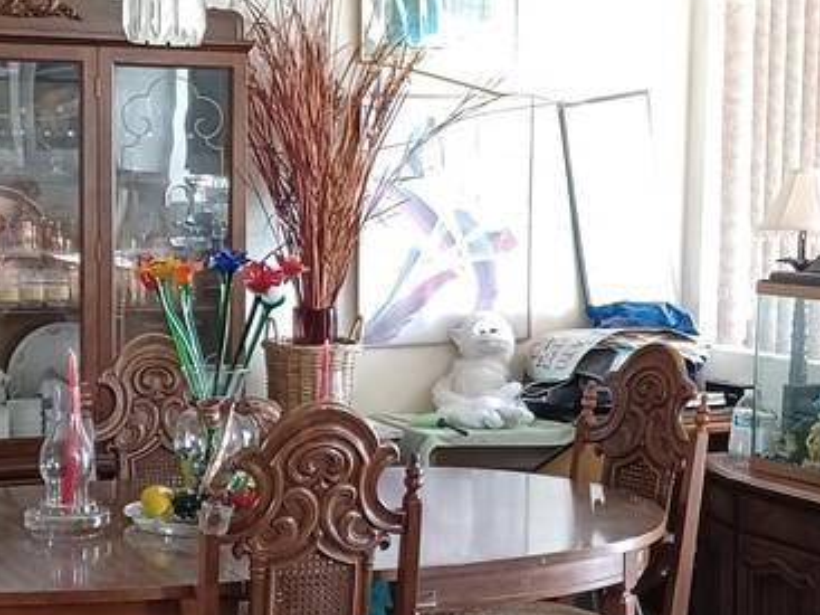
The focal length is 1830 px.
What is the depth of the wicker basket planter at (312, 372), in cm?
454.3
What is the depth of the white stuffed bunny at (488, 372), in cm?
528.1
